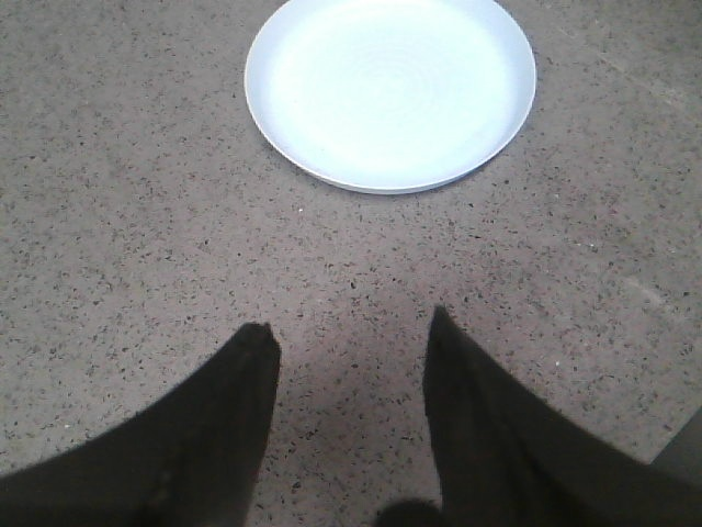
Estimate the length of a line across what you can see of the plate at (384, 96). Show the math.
Physical span ≈ 17.7 cm
Edges: (247, 97), (533, 97)
Span in pixels = 533 - 247 = 286 px
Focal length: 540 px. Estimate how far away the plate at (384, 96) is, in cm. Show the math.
Depth = focal length × physical span / span in pixels = 540 × 17.7 / 286 = 33.4 cm
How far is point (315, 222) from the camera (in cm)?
31.6
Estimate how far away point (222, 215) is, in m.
0.321
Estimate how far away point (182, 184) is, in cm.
33.3
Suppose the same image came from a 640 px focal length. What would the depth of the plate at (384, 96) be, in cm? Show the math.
Depth = focal length × physical span / span in pixels = 640 × 17.7 / 286 = 39.6 cm
